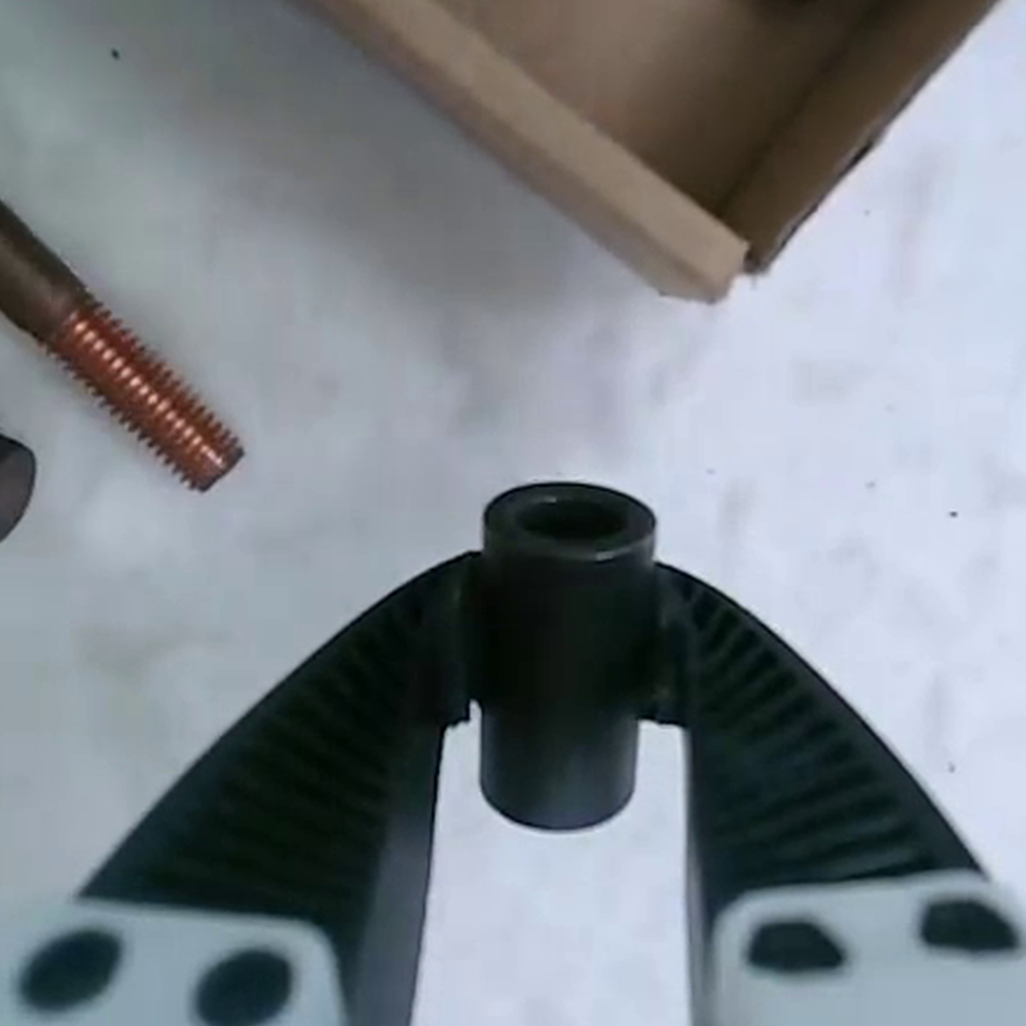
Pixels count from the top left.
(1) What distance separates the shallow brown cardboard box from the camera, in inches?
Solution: 4.0 inches
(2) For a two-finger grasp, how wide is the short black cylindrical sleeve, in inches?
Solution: 0.7 inches
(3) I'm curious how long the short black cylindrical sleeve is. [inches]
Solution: 1.5 inches
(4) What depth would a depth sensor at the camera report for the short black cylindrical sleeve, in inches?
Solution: 4.4 inches
